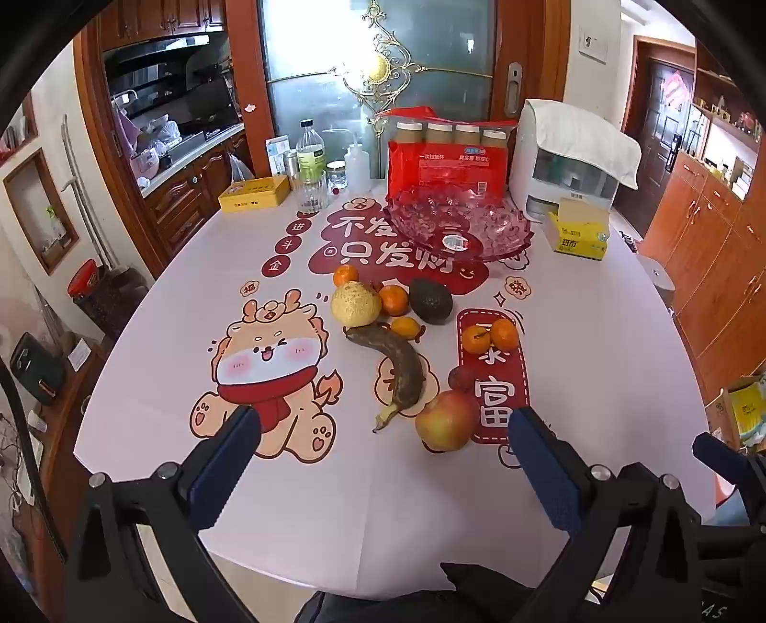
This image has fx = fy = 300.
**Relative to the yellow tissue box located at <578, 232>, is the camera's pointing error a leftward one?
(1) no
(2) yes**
(2)

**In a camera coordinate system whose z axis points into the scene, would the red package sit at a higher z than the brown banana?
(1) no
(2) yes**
(2)

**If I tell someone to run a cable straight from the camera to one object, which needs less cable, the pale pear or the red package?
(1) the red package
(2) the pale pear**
(2)

